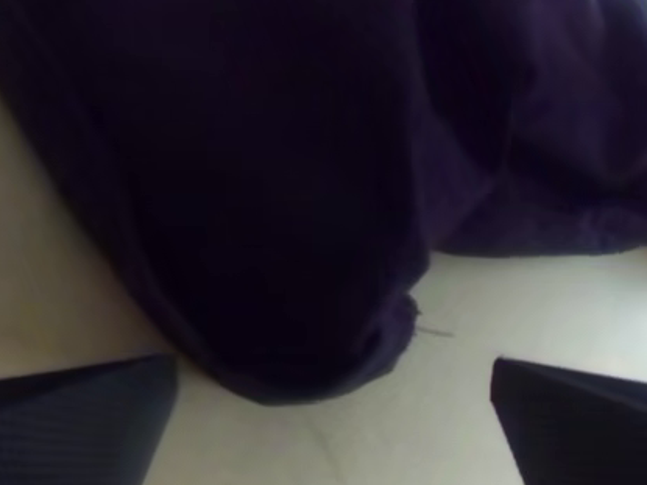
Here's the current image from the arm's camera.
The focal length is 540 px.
**how far is the point at (x=537, y=77) from the point at (x=479, y=254) in real life
Answer in millimetres.**
77 mm.

**how far is the point at (x=555, y=463) from the point at (x=337, y=281) in real life
Answer in millimetres.**
83 mm.

**how far is the point at (x=509, y=281) from the point at (x=105, y=350) in real life
Answer in millimetres.**
147 mm.

**Depth of the point at (x=337, y=281) from the viewer (millimetres)?**
149 mm.

**how far away is the point at (x=555, y=463) from the camera in this shot
Answer in millimetres.**
77 mm.

**How much distance separates the camera from the point at (x=479, y=254) (millimetres)?**
194 mm.

**If I'm looking through this camera, how far away is the point at (x=509, y=281) (millimetres)?**
200 mm.

**Report the depth value at the point at (x=108, y=197). Answer in millimetres.**
145 mm.

